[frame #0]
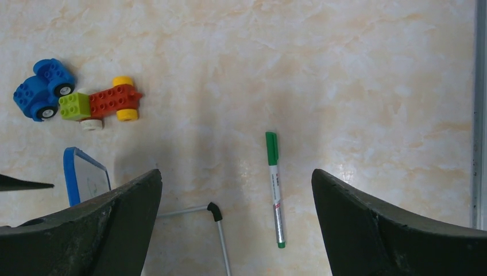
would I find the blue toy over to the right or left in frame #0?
left
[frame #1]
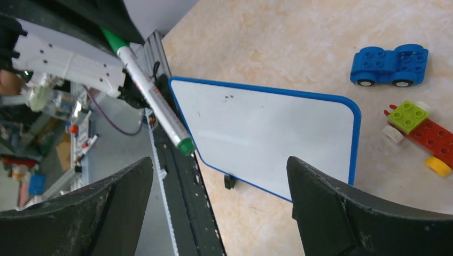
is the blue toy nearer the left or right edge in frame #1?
right
